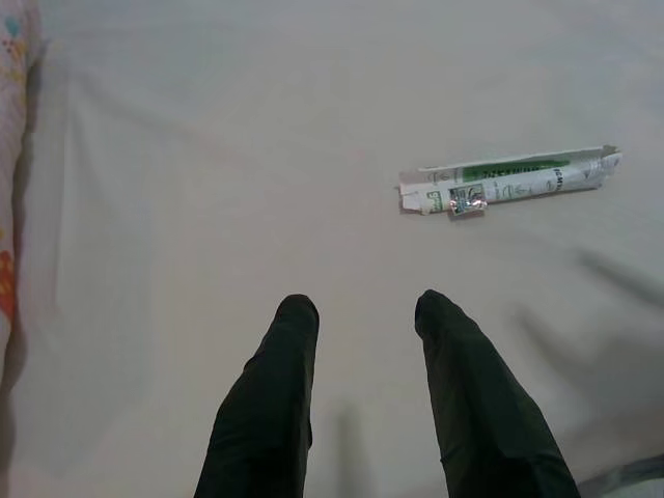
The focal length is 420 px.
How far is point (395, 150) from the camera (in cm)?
31.9
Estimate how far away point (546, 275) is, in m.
0.24
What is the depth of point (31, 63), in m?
0.50
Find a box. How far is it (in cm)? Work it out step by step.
Position in the image: (507, 178)
Endpoints: (401, 196), (613, 170)
Apparent span = √((613 − 401)² + (196 − 170)²) = 214 px
Physical span ≈ 13.6 cm
Depth = focal length × physical span / apparent span = 420 × 13.6 / 214 = 26.7 cm
